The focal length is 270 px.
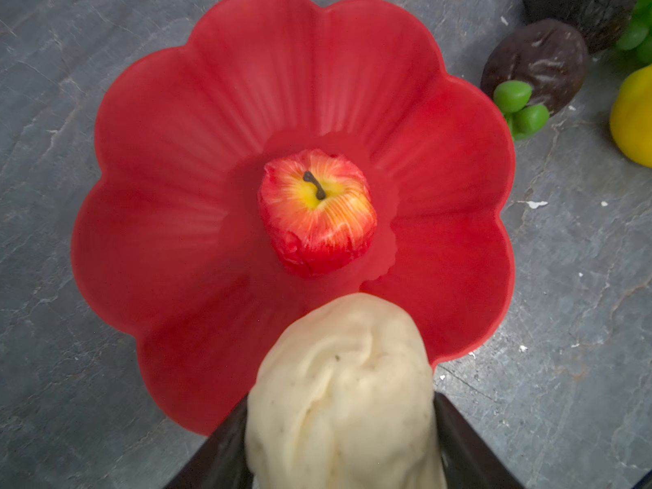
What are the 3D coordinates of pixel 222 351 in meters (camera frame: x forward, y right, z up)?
(0.172, -0.063, -0.062)

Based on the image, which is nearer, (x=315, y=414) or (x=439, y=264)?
(x=315, y=414)

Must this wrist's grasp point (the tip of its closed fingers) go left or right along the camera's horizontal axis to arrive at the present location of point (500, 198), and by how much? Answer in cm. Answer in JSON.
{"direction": "right", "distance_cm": 9.7}

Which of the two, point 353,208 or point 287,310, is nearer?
point 353,208

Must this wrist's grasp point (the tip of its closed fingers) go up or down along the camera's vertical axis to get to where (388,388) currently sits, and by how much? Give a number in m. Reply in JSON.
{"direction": "up", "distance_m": 0.017}

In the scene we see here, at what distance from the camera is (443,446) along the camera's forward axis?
74mm

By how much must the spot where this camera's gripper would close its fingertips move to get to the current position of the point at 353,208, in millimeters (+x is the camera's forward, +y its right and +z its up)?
(46, 8, 69)

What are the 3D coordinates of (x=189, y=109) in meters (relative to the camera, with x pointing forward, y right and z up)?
(0.189, -0.089, 0.084)

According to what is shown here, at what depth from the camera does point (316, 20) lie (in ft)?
0.587

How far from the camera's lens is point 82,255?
0.524 feet

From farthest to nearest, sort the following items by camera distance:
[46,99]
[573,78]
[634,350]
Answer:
[46,99] → [634,350] → [573,78]

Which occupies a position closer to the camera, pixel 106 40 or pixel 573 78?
pixel 573 78

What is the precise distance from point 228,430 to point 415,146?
187mm

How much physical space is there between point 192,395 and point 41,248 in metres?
0.166

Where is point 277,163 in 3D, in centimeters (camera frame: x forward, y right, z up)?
(14.8, -2.5, 4.0)

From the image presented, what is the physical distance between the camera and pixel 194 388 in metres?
0.154

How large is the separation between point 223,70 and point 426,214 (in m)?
0.165

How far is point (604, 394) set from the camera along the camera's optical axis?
0.183 meters

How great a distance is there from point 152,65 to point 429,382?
216 millimetres

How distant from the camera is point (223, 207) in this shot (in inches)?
8.25

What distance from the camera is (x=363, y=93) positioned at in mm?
201

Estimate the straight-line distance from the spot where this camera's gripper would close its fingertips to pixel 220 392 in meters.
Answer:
0.094

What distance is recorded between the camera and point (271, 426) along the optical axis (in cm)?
7.1

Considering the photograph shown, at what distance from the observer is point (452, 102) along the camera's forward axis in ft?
0.554

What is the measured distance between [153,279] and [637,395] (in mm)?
343

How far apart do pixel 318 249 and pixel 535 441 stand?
0.204 meters

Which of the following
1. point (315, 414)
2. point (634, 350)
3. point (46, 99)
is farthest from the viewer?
point (46, 99)
